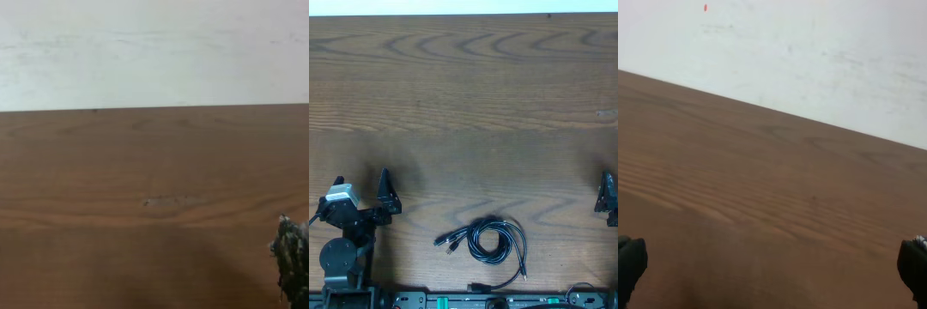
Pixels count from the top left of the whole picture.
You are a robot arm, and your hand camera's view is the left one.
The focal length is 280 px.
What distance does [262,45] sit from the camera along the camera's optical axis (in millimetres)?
567

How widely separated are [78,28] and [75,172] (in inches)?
11.59

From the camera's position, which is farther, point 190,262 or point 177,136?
point 177,136

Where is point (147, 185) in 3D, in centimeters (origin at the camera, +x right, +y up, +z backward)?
(-1.1, -4.4, -39.2)

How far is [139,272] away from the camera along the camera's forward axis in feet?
0.908

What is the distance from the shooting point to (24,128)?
0.535m

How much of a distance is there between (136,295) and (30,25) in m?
0.514

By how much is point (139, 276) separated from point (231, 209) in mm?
147

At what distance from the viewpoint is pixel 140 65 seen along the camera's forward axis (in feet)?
1.875

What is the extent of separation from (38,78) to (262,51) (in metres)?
0.463

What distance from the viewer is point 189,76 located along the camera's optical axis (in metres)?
0.590

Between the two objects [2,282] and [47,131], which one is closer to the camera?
[2,282]

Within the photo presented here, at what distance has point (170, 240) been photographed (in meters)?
0.311

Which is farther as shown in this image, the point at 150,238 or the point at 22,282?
the point at 150,238

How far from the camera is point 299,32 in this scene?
56.0 cm

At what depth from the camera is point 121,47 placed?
551mm

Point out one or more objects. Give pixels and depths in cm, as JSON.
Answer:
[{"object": "white wall", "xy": [133, 51], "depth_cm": 55.6}]

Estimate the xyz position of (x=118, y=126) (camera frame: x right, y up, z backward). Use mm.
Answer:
(-73, 55, -543)
